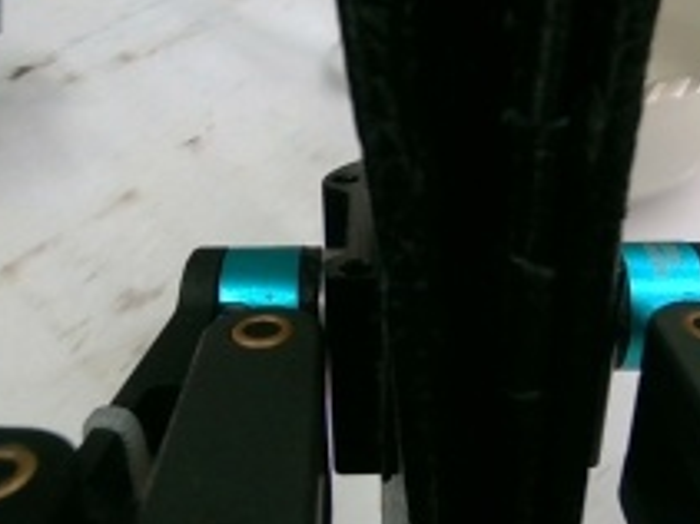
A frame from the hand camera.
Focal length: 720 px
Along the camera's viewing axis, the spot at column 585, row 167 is 6.1 centimetres out.
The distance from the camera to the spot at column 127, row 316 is 32.9 centimetres.
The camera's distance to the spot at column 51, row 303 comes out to 34.1 centimetres.
